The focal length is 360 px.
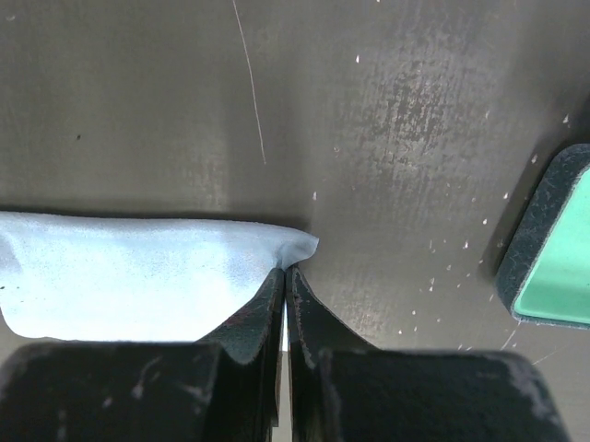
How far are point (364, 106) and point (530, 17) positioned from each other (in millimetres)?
53

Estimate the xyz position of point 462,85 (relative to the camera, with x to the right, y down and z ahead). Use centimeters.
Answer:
(5.3, -4.4, 11.4)

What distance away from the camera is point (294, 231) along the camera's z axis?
5.49 inches

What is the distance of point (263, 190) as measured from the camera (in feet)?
0.44

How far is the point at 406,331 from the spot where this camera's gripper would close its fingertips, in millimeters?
65

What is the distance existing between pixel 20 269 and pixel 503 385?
17.9 centimetres

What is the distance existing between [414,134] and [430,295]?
0.07 metres

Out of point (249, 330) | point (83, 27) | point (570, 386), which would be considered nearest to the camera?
point (249, 330)

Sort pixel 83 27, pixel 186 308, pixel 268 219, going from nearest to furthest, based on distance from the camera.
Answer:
pixel 83 27, pixel 268 219, pixel 186 308

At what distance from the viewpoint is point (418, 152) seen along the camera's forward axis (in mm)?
125

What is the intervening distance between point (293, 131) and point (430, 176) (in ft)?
0.17

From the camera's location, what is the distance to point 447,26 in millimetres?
106

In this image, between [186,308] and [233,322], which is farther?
[186,308]

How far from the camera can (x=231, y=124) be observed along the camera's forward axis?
0.12 meters

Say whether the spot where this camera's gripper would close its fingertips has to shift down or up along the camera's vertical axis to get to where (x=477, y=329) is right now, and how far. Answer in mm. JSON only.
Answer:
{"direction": "down", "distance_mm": 28}

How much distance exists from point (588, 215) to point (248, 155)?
12.8cm

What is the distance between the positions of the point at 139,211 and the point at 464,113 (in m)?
0.12

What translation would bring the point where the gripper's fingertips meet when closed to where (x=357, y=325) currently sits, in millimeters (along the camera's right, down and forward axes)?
(32, 26, 16)

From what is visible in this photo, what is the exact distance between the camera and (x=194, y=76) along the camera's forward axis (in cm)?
11.4

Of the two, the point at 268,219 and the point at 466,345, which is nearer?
the point at 268,219

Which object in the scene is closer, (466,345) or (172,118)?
(172,118)

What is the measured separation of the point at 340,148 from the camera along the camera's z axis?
0.410 ft

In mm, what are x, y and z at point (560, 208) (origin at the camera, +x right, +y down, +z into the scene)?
(86, -5, 116)

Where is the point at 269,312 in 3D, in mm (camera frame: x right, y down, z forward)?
(-7, 23, 95)

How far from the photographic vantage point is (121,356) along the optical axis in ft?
0.11

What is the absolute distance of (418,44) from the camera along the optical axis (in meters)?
0.11

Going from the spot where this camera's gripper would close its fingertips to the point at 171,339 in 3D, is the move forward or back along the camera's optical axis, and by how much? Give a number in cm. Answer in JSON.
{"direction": "forward", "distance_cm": 2.0}
